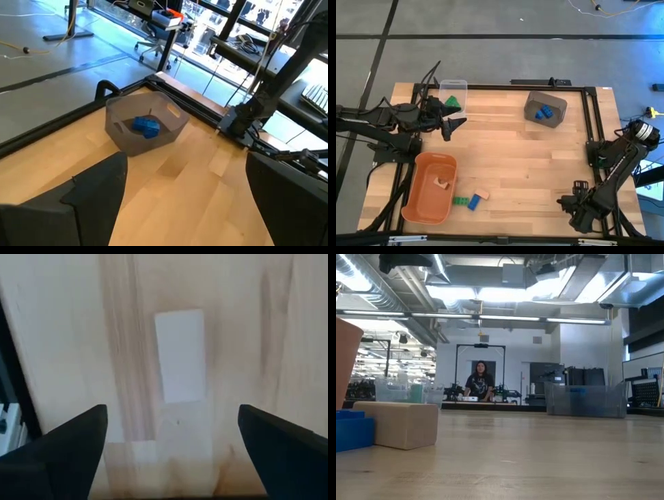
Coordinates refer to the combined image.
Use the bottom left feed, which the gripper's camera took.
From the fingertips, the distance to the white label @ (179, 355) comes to 0.052 m.
